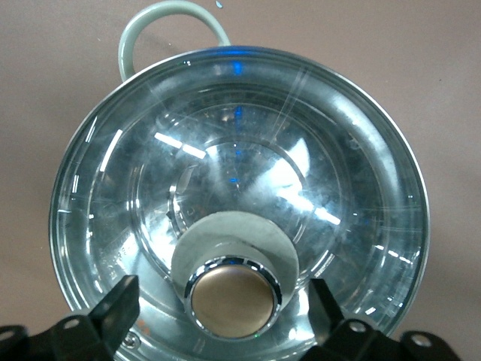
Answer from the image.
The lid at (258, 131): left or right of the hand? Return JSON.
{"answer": "right"}

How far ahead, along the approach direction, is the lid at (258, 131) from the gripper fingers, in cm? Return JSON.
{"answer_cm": 4}

